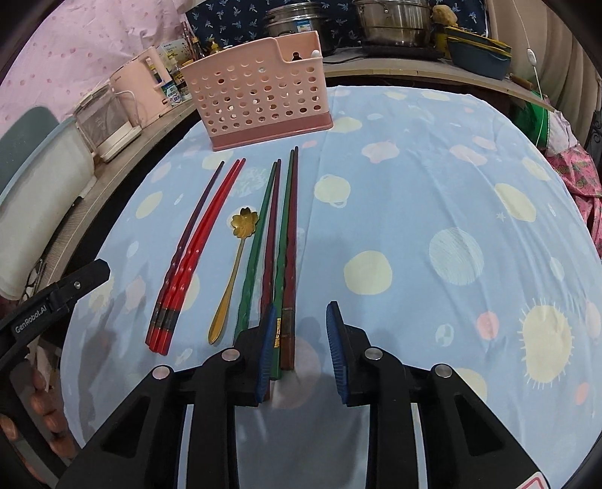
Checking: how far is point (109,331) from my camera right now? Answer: The camera is 6.7 in from point (109,331).
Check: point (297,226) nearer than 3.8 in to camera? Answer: Nope
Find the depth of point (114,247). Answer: Looks like 9.8 in.
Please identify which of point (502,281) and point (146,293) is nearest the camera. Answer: Point (502,281), I think.
